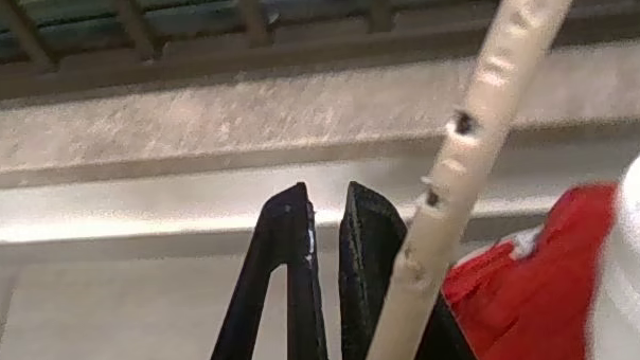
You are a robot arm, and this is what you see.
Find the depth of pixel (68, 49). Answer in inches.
about 31.6 inches
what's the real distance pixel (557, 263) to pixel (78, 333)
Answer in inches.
about 28.9 inches
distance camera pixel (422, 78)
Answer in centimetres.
about 76.6 centimetres
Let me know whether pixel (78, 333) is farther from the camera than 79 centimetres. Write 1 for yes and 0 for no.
1
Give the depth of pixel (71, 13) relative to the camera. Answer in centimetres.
about 76.6 centimetres
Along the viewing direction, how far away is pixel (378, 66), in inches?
about 30.8 inches
